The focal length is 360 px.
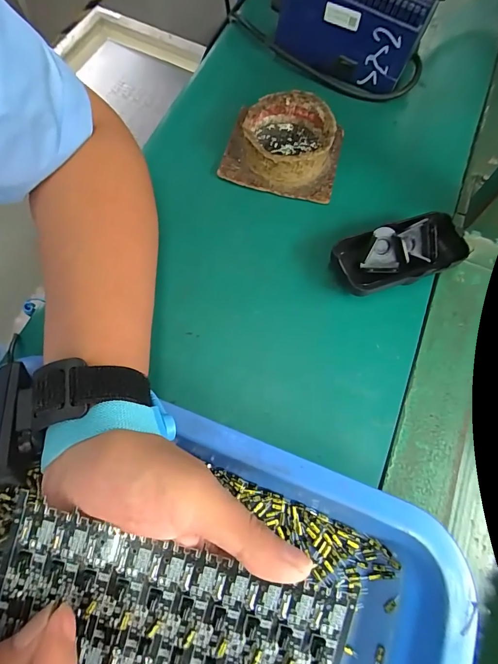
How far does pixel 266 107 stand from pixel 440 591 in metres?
0.404

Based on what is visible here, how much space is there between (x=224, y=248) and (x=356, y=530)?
249 mm

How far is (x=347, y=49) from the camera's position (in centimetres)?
37.4

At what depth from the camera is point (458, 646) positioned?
197 mm

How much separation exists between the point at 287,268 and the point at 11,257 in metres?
0.584

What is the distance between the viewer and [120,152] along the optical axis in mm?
275

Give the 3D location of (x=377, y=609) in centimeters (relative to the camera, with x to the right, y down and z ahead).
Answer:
(8.3, 17.8, 23.3)

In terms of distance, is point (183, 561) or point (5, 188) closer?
point (183, 561)

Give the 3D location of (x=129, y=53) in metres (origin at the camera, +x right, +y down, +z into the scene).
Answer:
(-0.252, -0.588, 0.764)

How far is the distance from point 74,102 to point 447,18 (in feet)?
1.548

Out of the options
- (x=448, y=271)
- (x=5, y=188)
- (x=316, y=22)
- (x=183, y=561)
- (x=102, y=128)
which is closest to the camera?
(x=183, y=561)

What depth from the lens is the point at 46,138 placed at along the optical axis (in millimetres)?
232

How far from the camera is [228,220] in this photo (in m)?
0.345

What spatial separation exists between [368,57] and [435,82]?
9.7 cm

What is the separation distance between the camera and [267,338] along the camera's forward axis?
30.3 centimetres

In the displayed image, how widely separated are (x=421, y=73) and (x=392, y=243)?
23.5cm

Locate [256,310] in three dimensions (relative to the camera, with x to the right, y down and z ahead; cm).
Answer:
(0.6, -1.9, 31.1)

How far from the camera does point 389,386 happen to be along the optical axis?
28.8 cm

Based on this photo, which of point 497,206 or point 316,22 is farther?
point 316,22

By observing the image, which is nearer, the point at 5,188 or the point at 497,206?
the point at 5,188

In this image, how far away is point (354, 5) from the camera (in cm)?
34.3

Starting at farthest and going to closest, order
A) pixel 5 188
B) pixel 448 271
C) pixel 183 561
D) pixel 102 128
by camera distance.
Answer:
pixel 448 271 → pixel 102 128 → pixel 5 188 → pixel 183 561

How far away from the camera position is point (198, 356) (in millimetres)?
297
